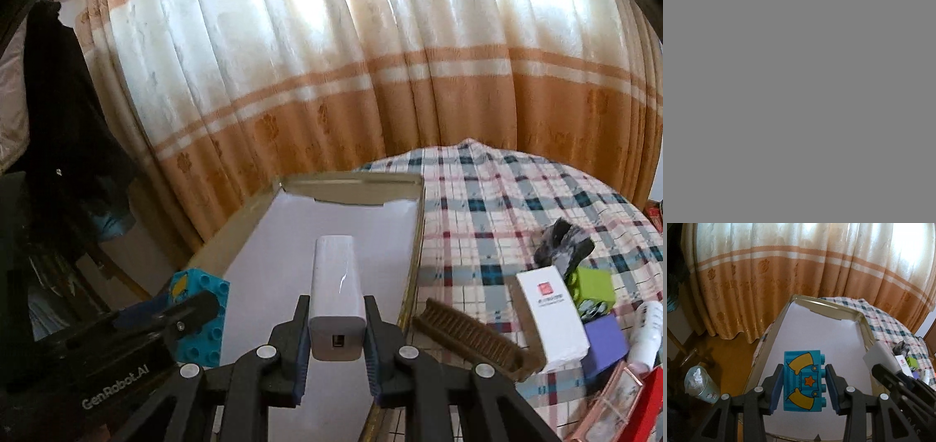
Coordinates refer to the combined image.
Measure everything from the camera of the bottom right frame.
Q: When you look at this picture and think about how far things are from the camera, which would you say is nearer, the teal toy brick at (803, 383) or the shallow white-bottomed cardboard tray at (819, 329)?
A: the teal toy brick
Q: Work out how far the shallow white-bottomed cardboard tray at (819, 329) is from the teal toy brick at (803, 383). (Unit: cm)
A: 17.5 cm
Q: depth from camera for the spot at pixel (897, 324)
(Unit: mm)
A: 347 mm
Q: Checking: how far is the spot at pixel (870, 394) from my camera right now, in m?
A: 0.156 m
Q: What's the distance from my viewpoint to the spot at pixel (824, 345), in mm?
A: 230 mm
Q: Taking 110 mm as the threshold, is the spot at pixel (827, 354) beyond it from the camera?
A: yes
